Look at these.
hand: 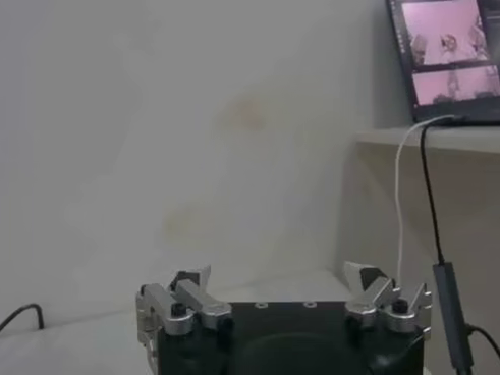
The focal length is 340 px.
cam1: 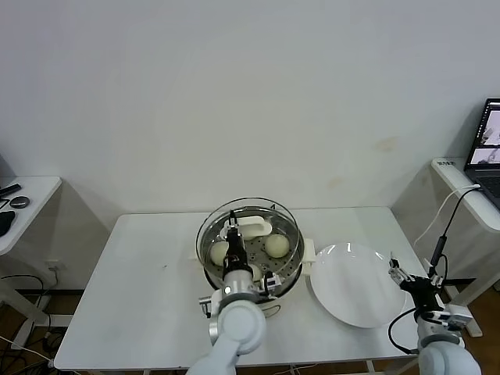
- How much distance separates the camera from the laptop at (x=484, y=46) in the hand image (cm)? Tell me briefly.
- I'd estimate 61.2 cm.
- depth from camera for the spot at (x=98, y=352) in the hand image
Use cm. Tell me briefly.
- About 49.9 cm.
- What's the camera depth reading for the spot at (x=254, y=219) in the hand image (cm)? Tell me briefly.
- Somewhere near 63.7 cm.
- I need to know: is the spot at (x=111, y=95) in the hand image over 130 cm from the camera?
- no
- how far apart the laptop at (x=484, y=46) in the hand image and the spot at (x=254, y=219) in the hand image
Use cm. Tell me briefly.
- I'd say 54.1 cm.
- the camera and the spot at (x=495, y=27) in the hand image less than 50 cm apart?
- no
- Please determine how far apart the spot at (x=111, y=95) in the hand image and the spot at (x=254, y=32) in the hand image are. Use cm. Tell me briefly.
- Straight line: 27.1 cm.
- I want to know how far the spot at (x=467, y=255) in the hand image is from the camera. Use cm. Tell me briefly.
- 74.4 cm from the camera.
